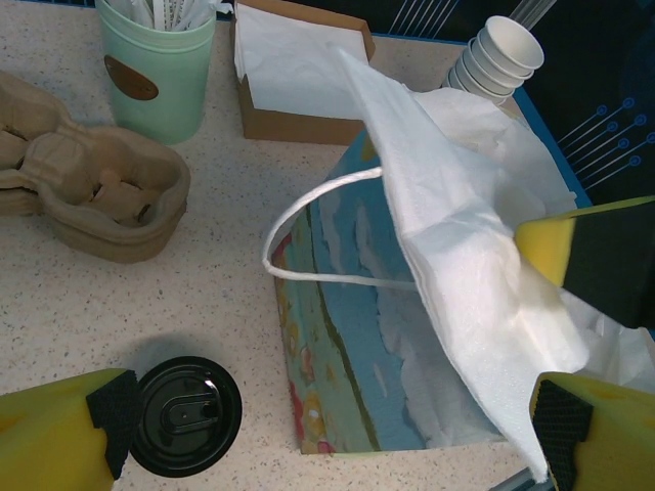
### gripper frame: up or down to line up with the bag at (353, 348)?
down

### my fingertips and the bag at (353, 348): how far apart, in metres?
0.166

